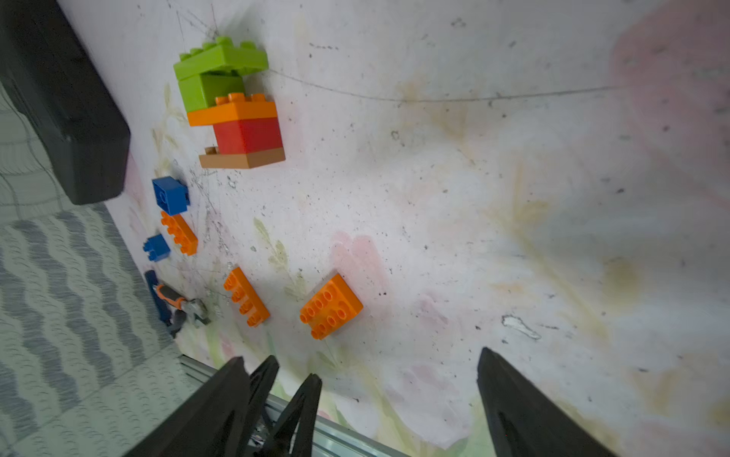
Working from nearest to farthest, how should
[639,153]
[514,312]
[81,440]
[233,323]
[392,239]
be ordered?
[639,153] < [514,312] < [392,239] < [233,323] < [81,440]

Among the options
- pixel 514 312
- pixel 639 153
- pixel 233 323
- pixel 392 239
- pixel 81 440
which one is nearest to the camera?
pixel 639 153

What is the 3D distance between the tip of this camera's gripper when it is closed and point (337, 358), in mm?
164

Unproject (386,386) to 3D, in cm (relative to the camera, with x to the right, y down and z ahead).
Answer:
(2.1, 12.7, 21.4)

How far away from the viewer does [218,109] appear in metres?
0.17

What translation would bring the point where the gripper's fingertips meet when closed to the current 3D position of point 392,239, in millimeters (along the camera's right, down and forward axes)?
(19, -41, 67)

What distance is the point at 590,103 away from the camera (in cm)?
9.3

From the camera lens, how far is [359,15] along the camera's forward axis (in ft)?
0.42

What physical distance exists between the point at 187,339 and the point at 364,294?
0.53m

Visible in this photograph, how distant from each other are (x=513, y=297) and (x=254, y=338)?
321mm

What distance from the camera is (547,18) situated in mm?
92

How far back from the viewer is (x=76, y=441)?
504mm

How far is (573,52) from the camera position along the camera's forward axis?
3.60 inches

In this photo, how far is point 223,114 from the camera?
165mm

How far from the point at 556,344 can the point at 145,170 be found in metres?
0.48

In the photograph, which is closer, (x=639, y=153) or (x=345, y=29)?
(x=639, y=153)

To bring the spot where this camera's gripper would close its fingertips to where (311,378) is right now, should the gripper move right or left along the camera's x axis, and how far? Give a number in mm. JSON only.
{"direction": "left", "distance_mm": 44}

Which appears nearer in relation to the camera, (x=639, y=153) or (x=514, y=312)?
(x=639, y=153)

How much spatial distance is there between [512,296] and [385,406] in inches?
6.20

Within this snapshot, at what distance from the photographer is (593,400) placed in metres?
0.13

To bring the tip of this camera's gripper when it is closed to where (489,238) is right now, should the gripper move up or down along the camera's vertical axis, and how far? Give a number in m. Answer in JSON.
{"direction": "up", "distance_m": 0.044}

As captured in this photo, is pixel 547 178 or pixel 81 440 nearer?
pixel 547 178

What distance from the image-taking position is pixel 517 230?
0.12m

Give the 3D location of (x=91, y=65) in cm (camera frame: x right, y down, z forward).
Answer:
(-35.5, -19.3, 33.5)

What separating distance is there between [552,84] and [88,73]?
0.50m

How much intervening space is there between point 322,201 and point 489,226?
0.361 feet

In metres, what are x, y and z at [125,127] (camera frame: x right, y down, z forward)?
(-0.314, -0.119, 0.339)
